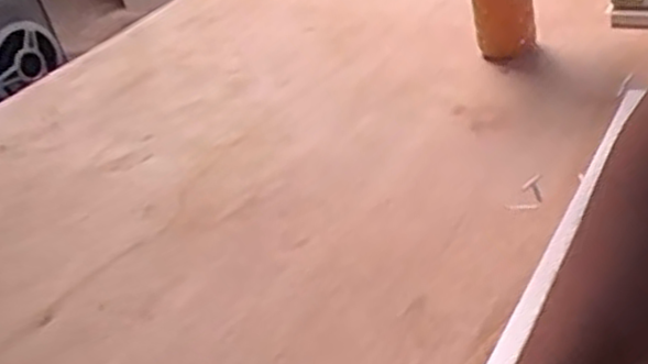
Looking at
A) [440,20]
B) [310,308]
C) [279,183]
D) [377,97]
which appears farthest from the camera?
[440,20]

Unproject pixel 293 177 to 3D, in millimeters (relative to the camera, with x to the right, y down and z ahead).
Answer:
(-35, -6, 1026)

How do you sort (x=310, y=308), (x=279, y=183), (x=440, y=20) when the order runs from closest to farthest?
(x=310, y=308)
(x=279, y=183)
(x=440, y=20)

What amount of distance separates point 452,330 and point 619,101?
40.3 centimetres

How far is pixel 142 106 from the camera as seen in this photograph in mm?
1257

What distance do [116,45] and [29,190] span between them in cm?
43.9

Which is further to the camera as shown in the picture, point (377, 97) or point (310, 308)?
point (377, 97)

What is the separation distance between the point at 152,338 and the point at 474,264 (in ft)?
1.05

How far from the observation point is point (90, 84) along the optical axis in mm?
1365

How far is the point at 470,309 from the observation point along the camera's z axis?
761 millimetres

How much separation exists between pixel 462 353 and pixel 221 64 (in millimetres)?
764

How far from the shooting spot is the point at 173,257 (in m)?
0.94

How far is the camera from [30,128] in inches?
49.58

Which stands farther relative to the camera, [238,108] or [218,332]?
[238,108]

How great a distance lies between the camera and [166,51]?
142.8cm

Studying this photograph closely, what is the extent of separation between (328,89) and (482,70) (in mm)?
220

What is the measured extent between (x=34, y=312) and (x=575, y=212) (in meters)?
0.56

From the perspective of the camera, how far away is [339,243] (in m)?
0.89

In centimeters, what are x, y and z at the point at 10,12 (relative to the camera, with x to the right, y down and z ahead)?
(-75.6, -41.7, 216.1)

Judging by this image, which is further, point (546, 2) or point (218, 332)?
point (546, 2)

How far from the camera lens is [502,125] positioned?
3.334 feet

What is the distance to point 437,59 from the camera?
1216 millimetres

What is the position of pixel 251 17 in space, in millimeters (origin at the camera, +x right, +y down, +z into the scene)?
(-125, -292, 1494)
